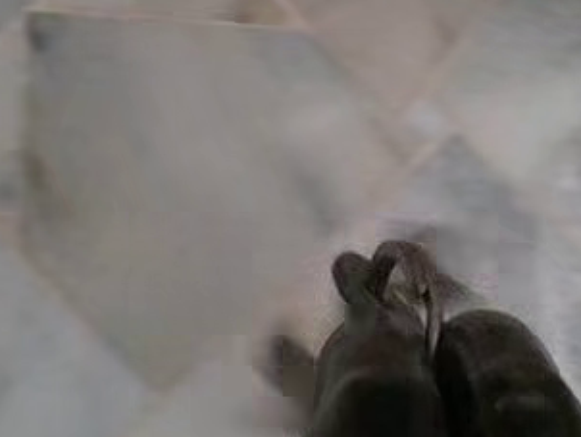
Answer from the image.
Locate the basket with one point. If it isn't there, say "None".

None

Using depth, how far is the marble floor @ (x=124, y=168) from pixel (x=156, y=39) (millimeters)? Tell me briefly. If it isn't there, say "None".

Around 115 mm.

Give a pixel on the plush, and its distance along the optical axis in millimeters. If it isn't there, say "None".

None

